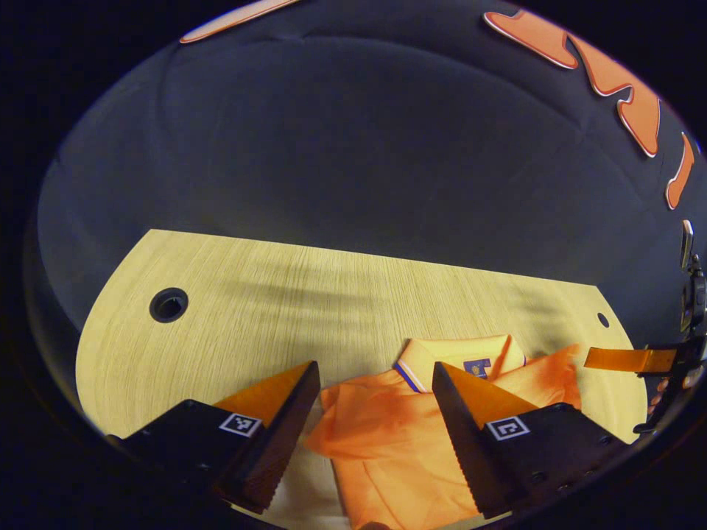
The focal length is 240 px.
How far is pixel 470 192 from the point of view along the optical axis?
24.6cm

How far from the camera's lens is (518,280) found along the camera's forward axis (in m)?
0.360

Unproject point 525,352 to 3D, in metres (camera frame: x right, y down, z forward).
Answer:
(0.234, 0.138, 0.240)

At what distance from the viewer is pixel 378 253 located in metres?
0.343

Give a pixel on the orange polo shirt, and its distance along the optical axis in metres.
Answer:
[385,442], 0.143 metres

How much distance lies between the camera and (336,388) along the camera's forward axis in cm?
18.7

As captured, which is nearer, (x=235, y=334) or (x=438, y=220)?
(x=235, y=334)

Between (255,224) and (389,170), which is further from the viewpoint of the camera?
(255,224)

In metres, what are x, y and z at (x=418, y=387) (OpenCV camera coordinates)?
(0.059, 0.132, 0.189)

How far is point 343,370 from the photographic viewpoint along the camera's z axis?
0.681ft

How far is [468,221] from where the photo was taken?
11.02 inches

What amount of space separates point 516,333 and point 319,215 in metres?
0.332

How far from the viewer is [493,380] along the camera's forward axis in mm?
202

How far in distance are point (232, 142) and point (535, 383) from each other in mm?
479

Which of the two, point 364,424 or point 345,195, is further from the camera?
point 345,195

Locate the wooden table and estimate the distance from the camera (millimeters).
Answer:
[238,324], 226 millimeters

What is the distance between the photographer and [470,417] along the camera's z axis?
72mm

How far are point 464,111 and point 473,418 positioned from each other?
275 millimetres

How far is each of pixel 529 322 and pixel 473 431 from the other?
12.55 inches
